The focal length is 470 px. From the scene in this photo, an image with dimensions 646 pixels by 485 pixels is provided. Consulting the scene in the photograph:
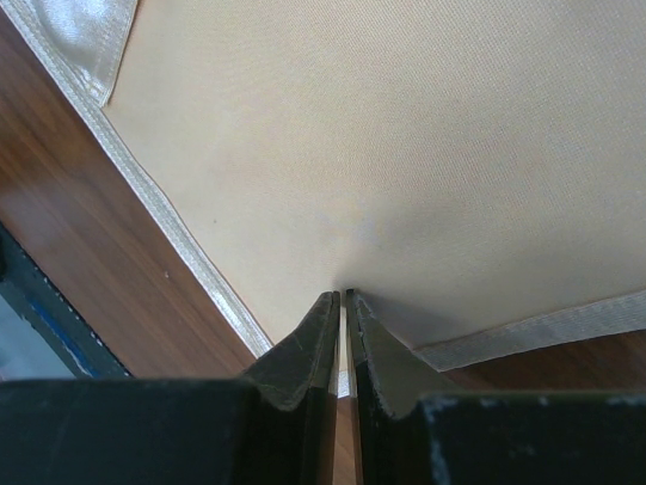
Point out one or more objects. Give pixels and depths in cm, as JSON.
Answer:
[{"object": "napkin", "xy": [432, 106], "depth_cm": 10.3}]

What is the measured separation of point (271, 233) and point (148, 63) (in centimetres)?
7.0

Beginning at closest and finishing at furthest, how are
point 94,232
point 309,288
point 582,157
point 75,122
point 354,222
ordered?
point 582,157, point 354,222, point 309,288, point 75,122, point 94,232

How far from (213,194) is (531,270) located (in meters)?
0.111

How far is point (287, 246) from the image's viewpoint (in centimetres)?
15.8

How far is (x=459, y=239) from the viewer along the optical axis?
0.115 meters

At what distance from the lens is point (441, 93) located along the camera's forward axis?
3.96 inches

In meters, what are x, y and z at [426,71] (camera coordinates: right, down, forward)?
(0.022, -0.037, 0.100)

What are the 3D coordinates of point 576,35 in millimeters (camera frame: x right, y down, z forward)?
(45, -37, 80)

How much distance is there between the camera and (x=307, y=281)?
16.0 centimetres

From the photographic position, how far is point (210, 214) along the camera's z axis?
17.7 centimetres

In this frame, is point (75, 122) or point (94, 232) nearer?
point (75, 122)

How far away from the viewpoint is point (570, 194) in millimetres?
93

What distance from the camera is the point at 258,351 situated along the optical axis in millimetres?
95

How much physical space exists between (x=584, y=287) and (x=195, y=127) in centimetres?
12.6

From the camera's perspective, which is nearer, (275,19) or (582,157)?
(582,157)

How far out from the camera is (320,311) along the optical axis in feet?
0.418

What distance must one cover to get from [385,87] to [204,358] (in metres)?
0.188
